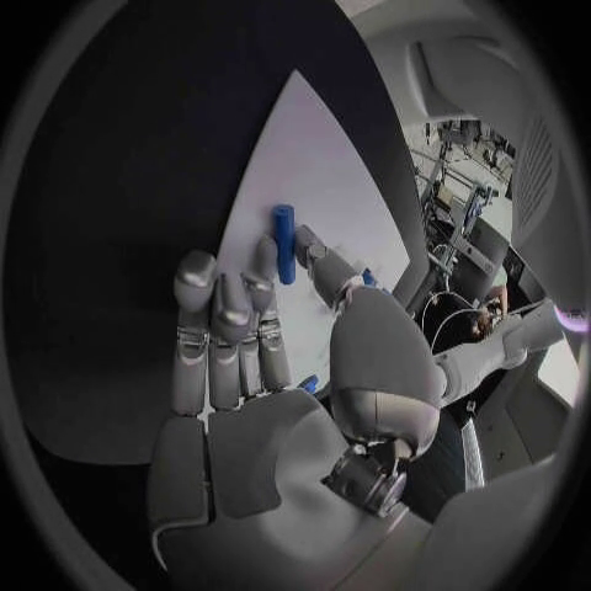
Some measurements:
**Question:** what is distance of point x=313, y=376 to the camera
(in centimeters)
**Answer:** ~33.8 cm

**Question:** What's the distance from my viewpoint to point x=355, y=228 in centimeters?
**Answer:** ~16.3 cm

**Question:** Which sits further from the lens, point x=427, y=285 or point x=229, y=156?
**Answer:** point x=427, y=285

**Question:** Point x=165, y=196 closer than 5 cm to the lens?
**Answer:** no

